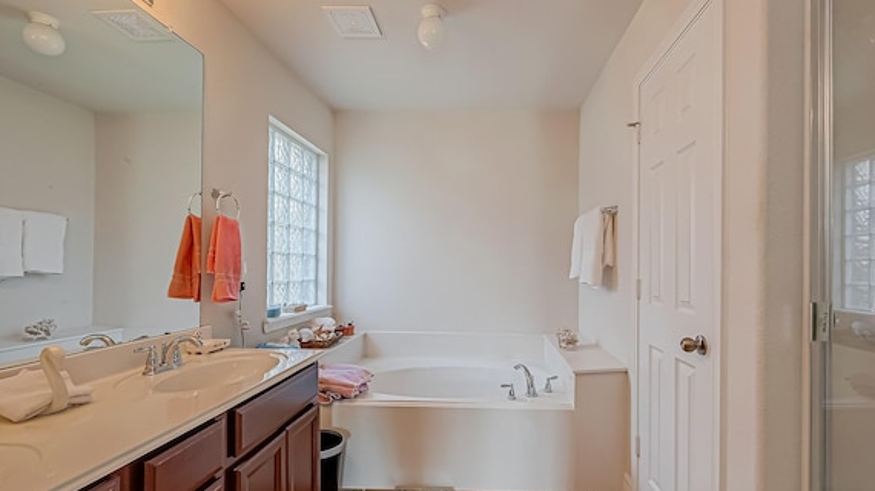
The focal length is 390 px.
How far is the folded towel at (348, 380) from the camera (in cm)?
228.7
